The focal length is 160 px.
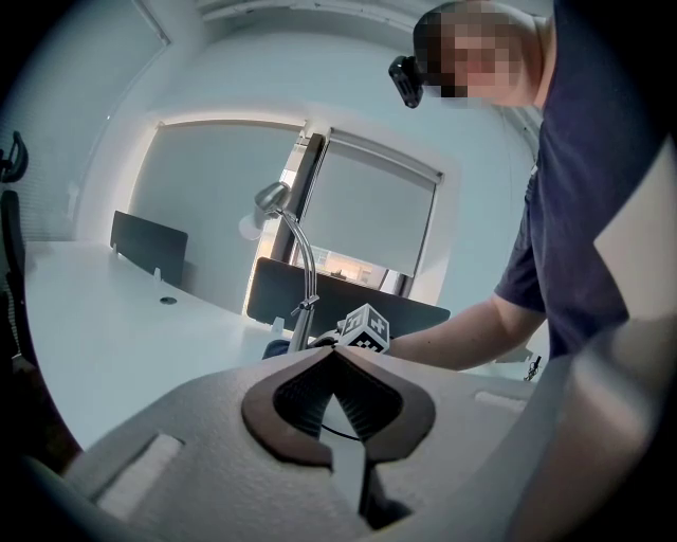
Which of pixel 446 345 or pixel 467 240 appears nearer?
pixel 446 345

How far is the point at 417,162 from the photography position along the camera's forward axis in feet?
2.58

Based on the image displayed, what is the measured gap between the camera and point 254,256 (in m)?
0.72

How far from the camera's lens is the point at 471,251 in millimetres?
690

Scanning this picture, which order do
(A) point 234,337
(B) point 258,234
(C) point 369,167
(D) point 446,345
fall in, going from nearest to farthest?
(D) point 446,345, (B) point 258,234, (A) point 234,337, (C) point 369,167

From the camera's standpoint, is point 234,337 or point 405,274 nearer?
point 234,337

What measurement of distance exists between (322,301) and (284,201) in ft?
1.26

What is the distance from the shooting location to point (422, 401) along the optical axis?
4.8 cm

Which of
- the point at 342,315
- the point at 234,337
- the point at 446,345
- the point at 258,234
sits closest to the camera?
the point at 446,345

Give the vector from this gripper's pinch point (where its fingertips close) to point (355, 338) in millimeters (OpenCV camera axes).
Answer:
(23, 59, 138)

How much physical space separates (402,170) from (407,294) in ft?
2.43

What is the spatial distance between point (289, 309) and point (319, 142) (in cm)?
94.0

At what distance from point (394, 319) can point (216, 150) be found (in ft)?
4.16

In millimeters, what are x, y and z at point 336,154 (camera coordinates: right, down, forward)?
(0, -638, 770)

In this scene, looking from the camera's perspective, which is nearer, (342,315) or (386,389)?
(386,389)

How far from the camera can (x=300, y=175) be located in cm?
80.9

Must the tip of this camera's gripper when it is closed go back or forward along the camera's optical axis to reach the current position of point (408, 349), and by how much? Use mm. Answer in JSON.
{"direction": "forward", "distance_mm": 142}

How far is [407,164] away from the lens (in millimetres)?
783

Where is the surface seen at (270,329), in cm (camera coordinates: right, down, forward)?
(-25.4, 23.0, 56.2)

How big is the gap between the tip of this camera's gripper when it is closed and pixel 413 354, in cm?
20.9

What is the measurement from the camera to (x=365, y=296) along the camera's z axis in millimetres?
575

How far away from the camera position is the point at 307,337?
0.838ft

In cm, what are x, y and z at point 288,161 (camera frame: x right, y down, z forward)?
(-25.2, -56.1, 71.8)

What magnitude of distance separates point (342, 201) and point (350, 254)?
0.28 metres

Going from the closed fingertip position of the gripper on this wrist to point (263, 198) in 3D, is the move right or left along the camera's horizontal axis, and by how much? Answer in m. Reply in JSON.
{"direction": "left", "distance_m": 0.135}

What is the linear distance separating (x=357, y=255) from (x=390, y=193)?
0.40 metres

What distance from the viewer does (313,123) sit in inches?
28.02
